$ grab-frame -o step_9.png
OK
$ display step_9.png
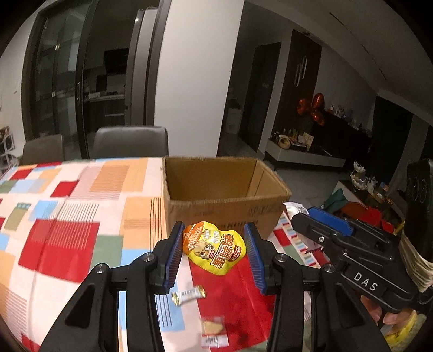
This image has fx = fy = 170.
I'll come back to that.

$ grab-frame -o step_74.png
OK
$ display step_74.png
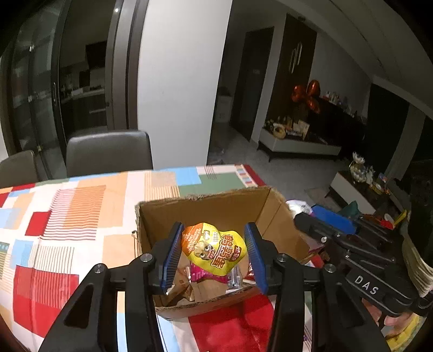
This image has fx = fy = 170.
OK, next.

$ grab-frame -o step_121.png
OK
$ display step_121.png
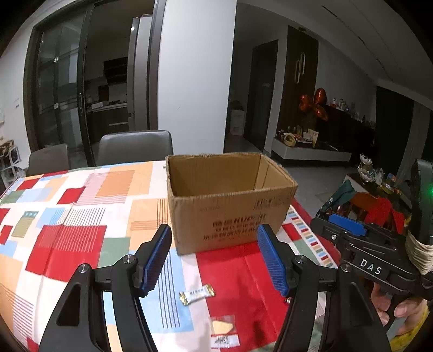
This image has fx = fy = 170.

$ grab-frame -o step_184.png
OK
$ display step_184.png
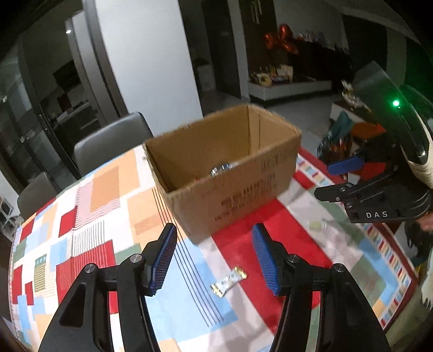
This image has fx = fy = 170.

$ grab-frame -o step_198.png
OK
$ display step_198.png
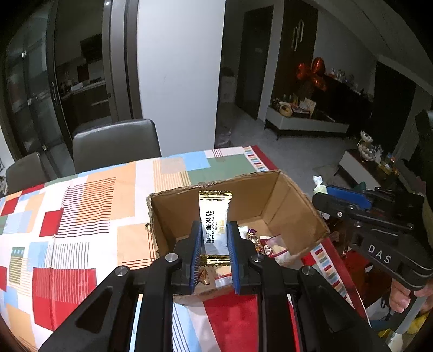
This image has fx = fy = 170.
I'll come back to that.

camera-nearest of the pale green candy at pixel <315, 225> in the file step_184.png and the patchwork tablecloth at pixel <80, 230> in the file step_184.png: The pale green candy.
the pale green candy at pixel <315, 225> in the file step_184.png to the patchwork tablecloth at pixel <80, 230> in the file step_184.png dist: 0.6 m.
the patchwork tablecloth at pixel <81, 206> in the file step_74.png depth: 0.4 m.
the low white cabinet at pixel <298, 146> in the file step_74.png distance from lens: 2.3 m.
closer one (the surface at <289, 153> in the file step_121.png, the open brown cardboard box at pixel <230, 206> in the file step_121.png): The open brown cardboard box at pixel <230, 206> in the file step_121.png.
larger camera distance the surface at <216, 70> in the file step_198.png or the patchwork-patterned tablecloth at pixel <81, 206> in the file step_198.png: The surface at <216, 70> in the file step_198.png.
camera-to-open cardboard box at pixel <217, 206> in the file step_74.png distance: 0.3 m.
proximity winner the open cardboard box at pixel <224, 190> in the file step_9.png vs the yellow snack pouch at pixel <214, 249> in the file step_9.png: The yellow snack pouch.
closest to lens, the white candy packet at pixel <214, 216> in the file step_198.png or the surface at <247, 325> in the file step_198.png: The white candy packet at pixel <214, 216> in the file step_198.png.
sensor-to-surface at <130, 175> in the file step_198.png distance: 0.5 m.
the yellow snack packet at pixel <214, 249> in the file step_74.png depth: 0.1 m.
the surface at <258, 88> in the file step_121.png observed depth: 2.8 m.
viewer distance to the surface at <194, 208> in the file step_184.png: 0.2 m.
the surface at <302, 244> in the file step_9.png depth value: 0.4 m.
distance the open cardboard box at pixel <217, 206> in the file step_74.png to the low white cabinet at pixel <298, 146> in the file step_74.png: 2.5 m.
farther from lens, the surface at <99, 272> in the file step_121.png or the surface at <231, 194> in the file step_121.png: The surface at <231, 194> in the file step_121.png.
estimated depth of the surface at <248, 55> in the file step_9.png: 2.8 m.
